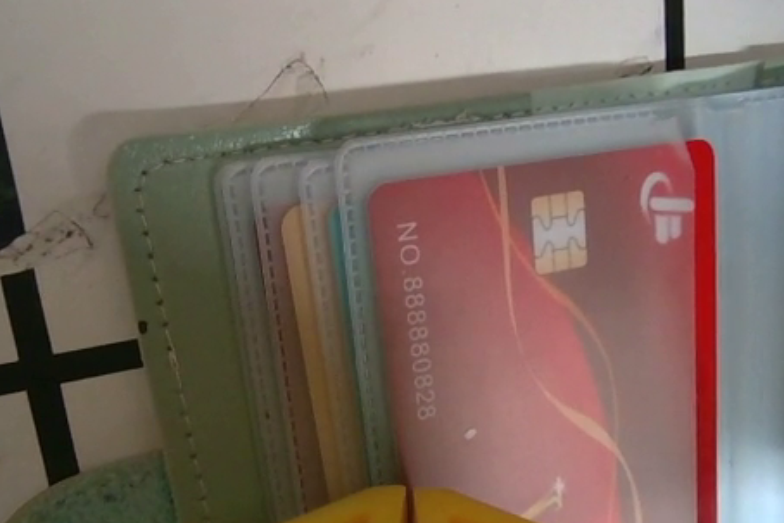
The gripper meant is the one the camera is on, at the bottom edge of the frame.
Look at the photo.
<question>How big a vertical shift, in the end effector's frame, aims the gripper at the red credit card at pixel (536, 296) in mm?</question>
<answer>Up by 27 mm</answer>
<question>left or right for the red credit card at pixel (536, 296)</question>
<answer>Right</answer>
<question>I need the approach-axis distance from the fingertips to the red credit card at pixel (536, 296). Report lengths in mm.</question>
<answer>~15 mm</answer>
